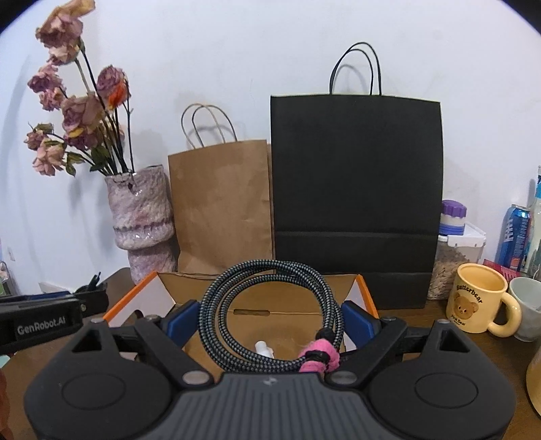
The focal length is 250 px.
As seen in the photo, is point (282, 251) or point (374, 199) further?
point (282, 251)

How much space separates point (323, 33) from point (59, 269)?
1129 millimetres

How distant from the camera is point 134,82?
42.8cm

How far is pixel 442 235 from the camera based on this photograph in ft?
1.075

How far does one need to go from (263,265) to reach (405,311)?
31.6 centimetres

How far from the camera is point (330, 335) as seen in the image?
0.119 metres

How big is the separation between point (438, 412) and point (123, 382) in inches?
2.90

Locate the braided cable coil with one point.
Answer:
[271, 315]

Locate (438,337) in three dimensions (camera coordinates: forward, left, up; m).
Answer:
(0.068, -0.057, -0.032)

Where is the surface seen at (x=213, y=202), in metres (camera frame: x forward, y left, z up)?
(0.429, 0.102, 0.074)

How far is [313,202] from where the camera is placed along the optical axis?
1.148ft

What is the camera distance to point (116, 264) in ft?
2.064

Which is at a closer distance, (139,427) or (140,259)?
(139,427)

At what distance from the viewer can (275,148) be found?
13.21 inches

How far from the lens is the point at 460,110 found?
0.331 meters

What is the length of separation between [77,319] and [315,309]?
0.328 metres

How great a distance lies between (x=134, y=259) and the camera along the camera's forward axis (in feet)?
1.496

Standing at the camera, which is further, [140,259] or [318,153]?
[140,259]
